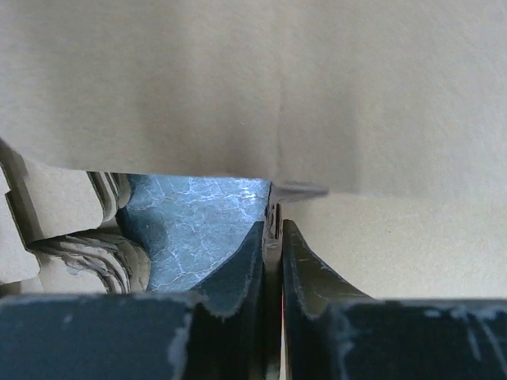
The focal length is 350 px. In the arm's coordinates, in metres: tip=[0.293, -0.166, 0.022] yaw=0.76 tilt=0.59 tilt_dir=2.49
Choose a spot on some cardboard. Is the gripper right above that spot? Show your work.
Cardboard: at (2, 265)
Where the gripper would land: (277, 217)
Offset right in the image ≈ -0.120 m
Offset up in the image ≈ -0.017 m
Image right, in the arm's axes = (cos(yaw), sin(yaw)) = (cos(0.76), sin(0.76)) = (0.725, 0.689)
Image up, in the arm's axes = (-sin(yaw), cos(yaw)) = (-0.689, 0.725)
Move = offset right × image right + offset up × image up = -0.120 × (0.725, 0.689) + (-0.017) × (-0.689, 0.725) = (-0.075, -0.095) m
Goal = tip + move = (0.293, -0.166) + (-0.075, -0.095) = (0.218, -0.261) m
Length of the move = √((-0.075)² + (-0.095)²) = 0.121 m
Lined up (within 0.02 m)? 0.121 ≥ 0.02, so no
